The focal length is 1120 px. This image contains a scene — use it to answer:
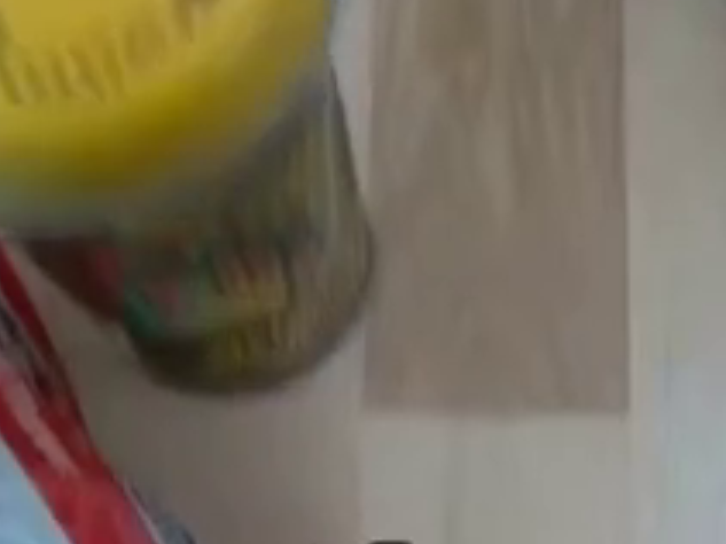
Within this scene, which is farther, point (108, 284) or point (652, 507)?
point (652, 507)

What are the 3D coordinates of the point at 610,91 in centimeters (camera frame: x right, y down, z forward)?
(4.6, -3.3, 21.0)

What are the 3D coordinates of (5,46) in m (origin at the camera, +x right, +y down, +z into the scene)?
(-0.028, -0.018, 0.095)

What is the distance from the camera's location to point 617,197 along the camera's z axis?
20.4cm

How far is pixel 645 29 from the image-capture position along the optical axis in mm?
213

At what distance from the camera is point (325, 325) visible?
17.9cm

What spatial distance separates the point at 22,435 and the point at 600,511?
0.094m

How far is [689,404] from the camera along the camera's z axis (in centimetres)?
19.3

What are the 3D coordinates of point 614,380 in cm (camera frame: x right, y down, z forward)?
(4.5, 1.9, 19.5)

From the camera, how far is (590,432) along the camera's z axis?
19.2cm

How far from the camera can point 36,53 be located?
3.75 inches

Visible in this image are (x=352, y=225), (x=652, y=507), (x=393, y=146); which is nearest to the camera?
(x=352, y=225)

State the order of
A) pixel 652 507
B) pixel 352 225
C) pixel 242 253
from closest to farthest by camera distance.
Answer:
pixel 242 253, pixel 352 225, pixel 652 507

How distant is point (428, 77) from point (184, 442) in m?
0.080

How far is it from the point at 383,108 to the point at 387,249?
0.027 m

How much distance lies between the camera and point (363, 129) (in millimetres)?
210

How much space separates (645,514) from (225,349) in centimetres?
7.8

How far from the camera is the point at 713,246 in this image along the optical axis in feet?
0.658

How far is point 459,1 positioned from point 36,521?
120mm

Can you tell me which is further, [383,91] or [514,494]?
[383,91]

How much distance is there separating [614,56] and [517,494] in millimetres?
84

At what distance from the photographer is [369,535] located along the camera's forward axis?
0.621 feet

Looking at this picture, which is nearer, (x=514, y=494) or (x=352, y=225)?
(x=352, y=225)
